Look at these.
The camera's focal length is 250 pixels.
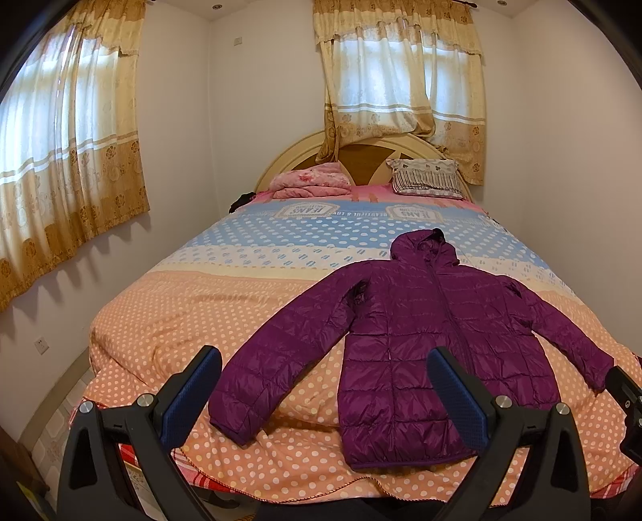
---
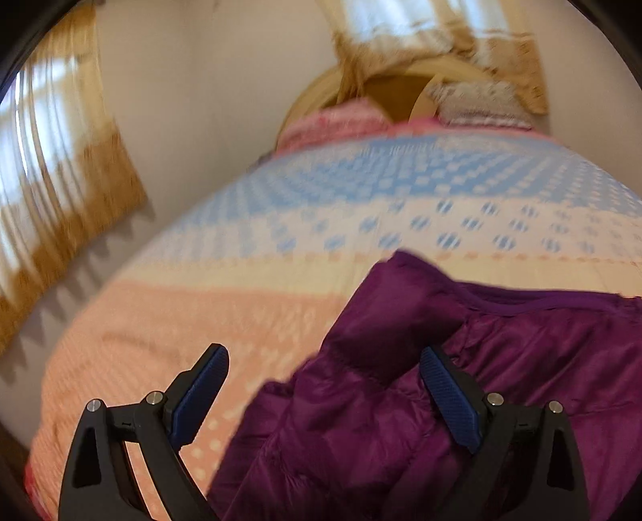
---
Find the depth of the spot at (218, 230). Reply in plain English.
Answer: Seen from the camera, the spot at (218, 230) lies at a depth of 0.50 meters.
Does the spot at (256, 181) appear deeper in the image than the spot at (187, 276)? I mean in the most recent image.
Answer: Yes.
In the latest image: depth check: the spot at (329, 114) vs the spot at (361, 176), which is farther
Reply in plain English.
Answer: Between the spot at (329, 114) and the spot at (361, 176), the greater distance from the camera belongs to the spot at (329, 114).
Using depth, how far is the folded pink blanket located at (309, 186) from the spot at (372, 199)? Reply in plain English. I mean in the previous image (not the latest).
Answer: The folded pink blanket located at (309, 186) and the spot at (372, 199) sit about 0.45 meters from each other.
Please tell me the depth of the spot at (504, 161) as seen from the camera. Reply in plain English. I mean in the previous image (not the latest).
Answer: The picture puts the spot at (504, 161) at a depth of 1.59 meters.
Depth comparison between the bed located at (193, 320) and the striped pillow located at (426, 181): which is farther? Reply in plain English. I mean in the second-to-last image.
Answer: Comparing the striped pillow located at (426, 181) and the bed located at (193, 320), the more distant object is the striped pillow.
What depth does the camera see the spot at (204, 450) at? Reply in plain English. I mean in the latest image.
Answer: Seen from the camera, the spot at (204, 450) lies at a depth of 0.14 meters.
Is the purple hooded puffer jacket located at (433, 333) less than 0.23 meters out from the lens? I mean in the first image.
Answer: No.
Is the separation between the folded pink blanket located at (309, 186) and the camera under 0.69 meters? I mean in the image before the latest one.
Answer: No.
